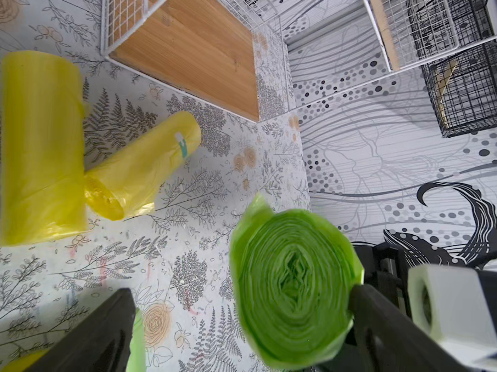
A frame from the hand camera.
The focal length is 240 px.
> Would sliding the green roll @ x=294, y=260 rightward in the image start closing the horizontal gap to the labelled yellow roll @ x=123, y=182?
no
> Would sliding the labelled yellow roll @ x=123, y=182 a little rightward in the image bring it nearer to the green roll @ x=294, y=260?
yes
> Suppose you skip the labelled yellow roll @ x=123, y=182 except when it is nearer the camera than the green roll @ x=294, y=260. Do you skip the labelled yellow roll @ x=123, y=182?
yes
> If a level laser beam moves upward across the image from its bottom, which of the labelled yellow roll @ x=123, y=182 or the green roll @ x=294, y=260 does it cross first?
the green roll
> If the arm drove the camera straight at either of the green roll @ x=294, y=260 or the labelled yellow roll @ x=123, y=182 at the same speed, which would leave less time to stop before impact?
the green roll
